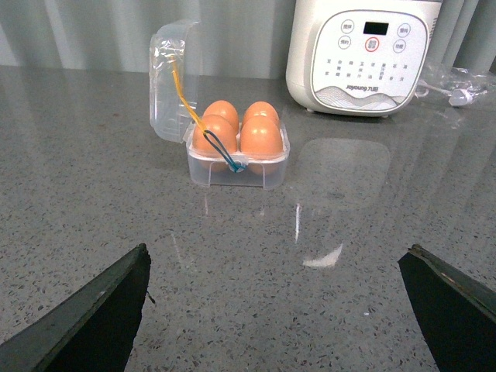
L/R of the egg seen at column 222, row 108 w.r.t. gripper: left
tool tip to the egg seen at column 222, row 108 along axis (cm): 24
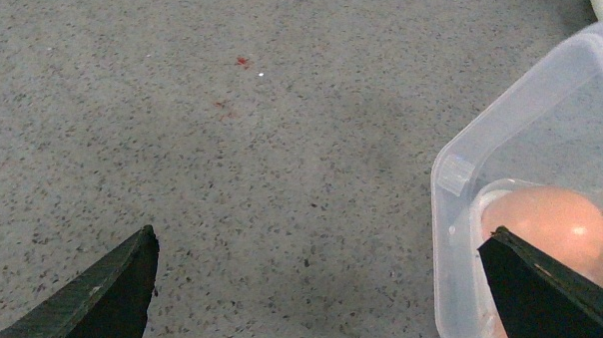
L/R of the egg seen at column 557, row 219 w.r.t. gripper: right
tool tip to the egg seen at column 557, row 219 along axis (cm): 4
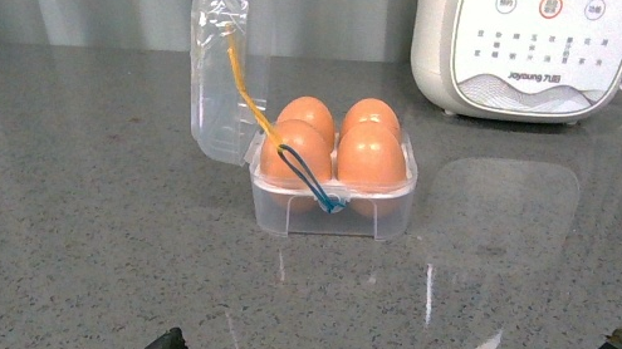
L/R of the egg seen at column 309, row 109 w.r.t. gripper: left
tool tip to the egg seen at column 309, row 109 along axis (cm): 24
